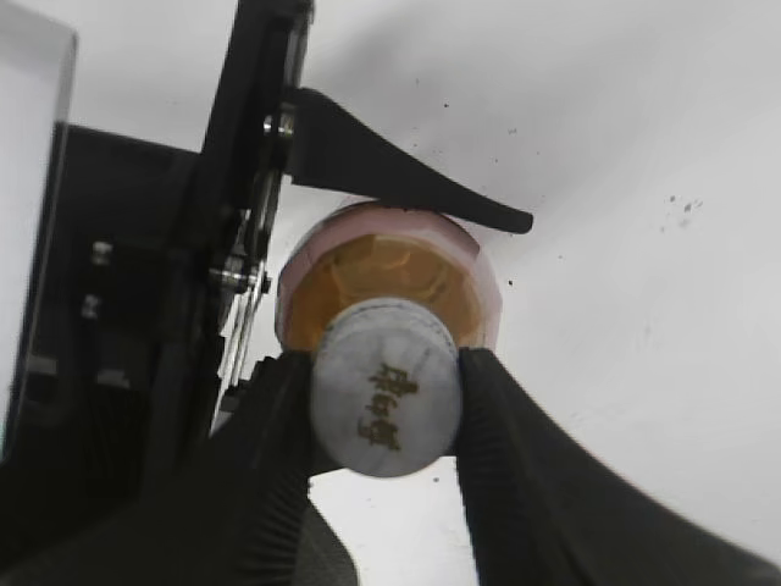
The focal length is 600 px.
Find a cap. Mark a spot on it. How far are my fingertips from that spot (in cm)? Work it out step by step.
Where the fingertips would meet: at (387, 396), depth ≈ 12.1 cm
Cap: at (387, 403), depth ≈ 9.7 cm
Ahead = object depth - fingertip depth = 9.7 - 12.1 = -2.4 cm
Right of the fingertips ≈ 0.0 cm
Down from the fingertips ≈ -0.4 cm
Total distance = √(ahead² + right² + down²) = √((-2.4)² + 0.0² + (-0.4)²) = 2.4 cm
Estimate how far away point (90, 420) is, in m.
0.137
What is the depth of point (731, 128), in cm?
29.9
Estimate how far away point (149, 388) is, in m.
0.135
